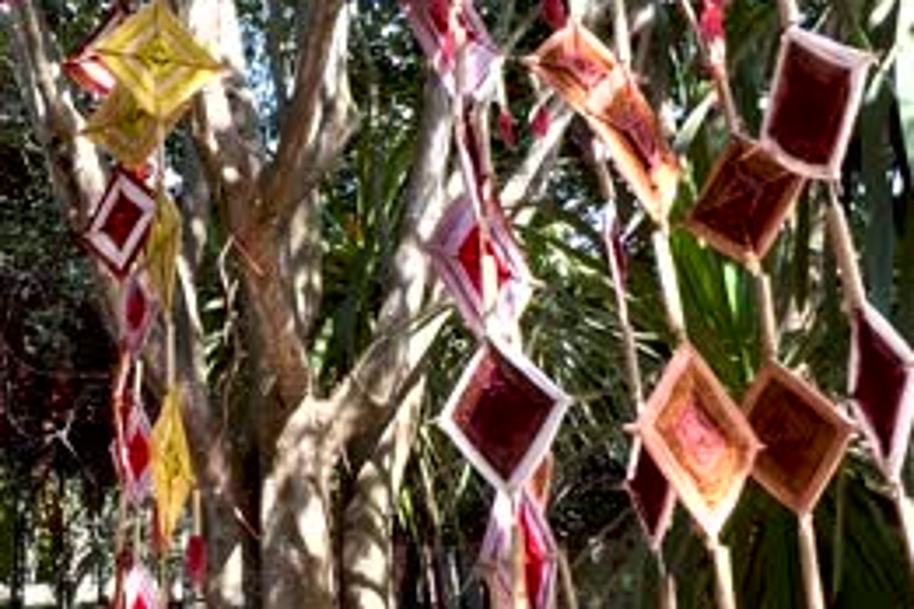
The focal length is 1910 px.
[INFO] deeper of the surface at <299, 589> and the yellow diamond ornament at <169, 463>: The surface at <299, 589>.
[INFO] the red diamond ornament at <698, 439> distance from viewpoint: 192 cm.
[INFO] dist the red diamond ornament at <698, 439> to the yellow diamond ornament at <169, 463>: 71 cm.
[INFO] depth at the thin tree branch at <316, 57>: 415 cm.
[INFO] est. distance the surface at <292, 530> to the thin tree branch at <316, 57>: 105 cm.
